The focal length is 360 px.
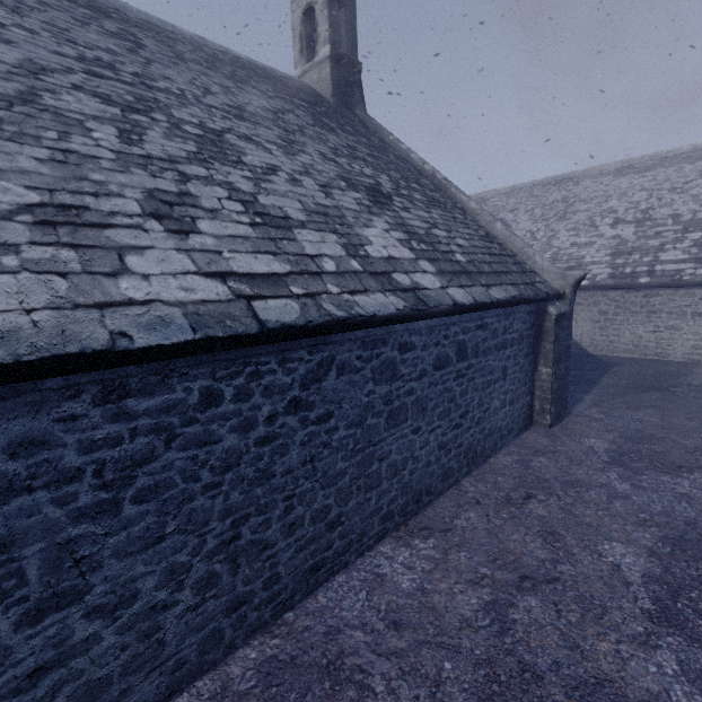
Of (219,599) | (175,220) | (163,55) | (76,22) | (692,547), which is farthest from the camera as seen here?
(163,55)

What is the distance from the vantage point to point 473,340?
5740 millimetres

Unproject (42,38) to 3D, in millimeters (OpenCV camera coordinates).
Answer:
(-3876, -3920, 4547)

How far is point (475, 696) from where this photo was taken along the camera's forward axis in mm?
2798

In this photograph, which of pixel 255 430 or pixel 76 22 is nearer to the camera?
pixel 255 430

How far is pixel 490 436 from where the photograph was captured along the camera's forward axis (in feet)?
21.4

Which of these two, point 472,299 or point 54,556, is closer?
point 54,556

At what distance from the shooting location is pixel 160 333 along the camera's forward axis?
241 centimetres

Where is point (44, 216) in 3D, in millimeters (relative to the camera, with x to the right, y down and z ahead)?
(-2255, -993, 2665)

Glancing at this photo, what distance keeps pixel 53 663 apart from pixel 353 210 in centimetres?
561

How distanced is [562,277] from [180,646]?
8.70 meters

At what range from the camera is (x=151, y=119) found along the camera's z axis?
14.7 feet

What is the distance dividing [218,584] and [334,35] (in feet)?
42.7

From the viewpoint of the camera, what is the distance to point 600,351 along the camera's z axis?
15.1 metres

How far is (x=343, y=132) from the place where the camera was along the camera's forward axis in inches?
335

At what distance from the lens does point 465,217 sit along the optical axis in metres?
8.53

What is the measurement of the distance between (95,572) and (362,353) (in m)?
2.84

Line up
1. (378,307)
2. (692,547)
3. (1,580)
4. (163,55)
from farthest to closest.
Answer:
(163,55)
(692,547)
(378,307)
(1,580)

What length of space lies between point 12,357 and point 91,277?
81 cm

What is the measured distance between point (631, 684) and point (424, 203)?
24.8 feet

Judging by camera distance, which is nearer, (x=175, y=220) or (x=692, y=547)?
(x=175, y=220)

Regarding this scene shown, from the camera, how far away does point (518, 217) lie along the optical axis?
20312 millimetres

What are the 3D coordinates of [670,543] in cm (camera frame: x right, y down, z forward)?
(382, 230, 430)
